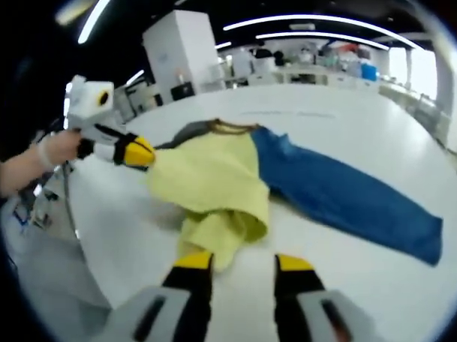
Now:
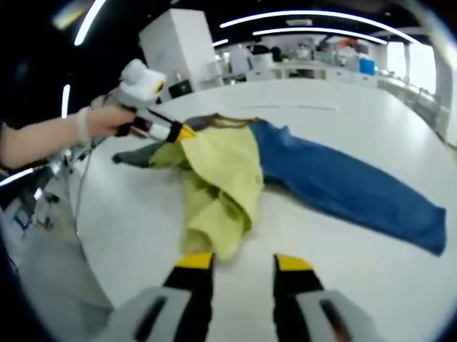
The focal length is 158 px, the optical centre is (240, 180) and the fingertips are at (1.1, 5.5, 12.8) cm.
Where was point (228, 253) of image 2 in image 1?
[226, 262]
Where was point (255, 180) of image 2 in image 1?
[255, 188]
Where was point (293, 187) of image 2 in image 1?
[291, 197]
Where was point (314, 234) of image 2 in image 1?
[312, 244]
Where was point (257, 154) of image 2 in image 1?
[257, 163]
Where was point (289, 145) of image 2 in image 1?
[288, 153]
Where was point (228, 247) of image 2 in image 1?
[226, 255]
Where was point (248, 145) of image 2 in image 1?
[248, 152]
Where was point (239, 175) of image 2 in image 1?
[238, 184]
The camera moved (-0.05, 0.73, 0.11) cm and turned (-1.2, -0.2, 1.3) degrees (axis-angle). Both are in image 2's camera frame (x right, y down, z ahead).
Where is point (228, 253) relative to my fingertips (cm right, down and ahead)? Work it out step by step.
Match in image 1: (226, 262)
Lens distortion: small
Corrected for the turn = (226, 262) rotated by (1.2, 0.2, -1.3) degrees = (229, 258)
Disparity in y = 258 - 253 = 5 px, too small to triangulate
Estimated depth ≈ 13.5 cm
Right of the camera ≈ -1.1 cm
Down from the camera ≈ 6.8 cm
Offset = (right, down, depth) - fingertips = (-1.1, 6.8, 13.5) - (1.1, 5.5, 12.8) = (-2.2, 1.3, 0.7) cm
Would closing now pinch that exact spot? maybe
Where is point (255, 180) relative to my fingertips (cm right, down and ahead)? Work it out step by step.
Match in image 1: (255, 188)
Lens distortion: small
Corrected for the turn = (255, 188) rotated by (1.2, 0.2, -1.3) degrees = (256, 184)
Disparity in y = 184 - 180 = 4 px, too small to triangulate
Estimated depth ≈ 18.5 cm
Right of the camera = (x - centre x) × depth / focal length = (255 - 240) × 18.5 / 158 = 1.8 cm
Down from the camera = (y - centre y) × depth / focal length = (180 - 180) × 18.5 / 158 = 0.0 cm
Offset = (right, down, depth) - fingertips = (1.8, 0.0, 18.5) - (1.1, 5.5, 12.8) = (0.7, -5.5, 5.7) cm
Would closing now pinch that exact spot? no
